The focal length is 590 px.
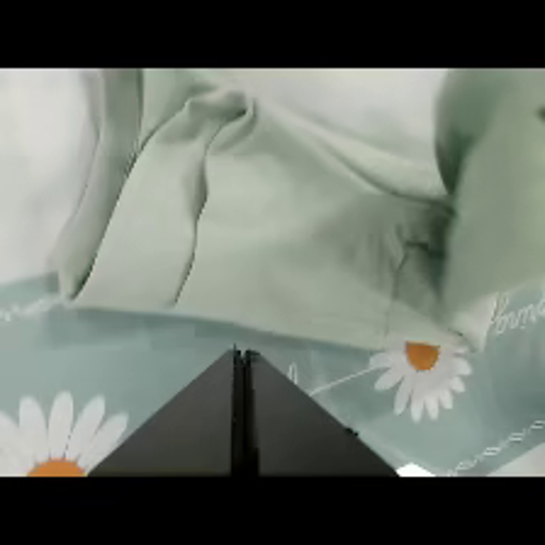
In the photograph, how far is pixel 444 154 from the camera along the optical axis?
519 millimetres

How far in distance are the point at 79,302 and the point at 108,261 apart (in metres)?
0.03

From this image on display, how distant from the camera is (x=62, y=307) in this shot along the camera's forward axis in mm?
358

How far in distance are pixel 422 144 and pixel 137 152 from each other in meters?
0.26

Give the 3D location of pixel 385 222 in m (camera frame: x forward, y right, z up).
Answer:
(0.485, 0.109, 0.049)

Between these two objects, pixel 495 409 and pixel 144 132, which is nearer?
pixel 144 132

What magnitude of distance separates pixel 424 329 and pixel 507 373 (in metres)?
0.11

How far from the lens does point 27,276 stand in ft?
1.15

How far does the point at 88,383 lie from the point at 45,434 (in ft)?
0.13

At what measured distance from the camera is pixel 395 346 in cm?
48.3

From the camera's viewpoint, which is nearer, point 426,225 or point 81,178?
point 81,178

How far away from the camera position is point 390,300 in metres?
0.48

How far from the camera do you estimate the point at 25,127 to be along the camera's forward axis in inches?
13.90

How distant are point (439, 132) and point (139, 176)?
0.930ft

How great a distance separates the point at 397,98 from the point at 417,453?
0.30 meters

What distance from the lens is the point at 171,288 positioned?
392mm

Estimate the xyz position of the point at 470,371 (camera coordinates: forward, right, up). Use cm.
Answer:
(52.5, 19.5, -8.0)

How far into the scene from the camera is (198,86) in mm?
409

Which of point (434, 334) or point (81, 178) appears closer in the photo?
point (81, 178)

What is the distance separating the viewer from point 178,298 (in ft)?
1.29

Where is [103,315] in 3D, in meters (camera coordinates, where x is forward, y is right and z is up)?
(0.370, -0.095, -0.021)
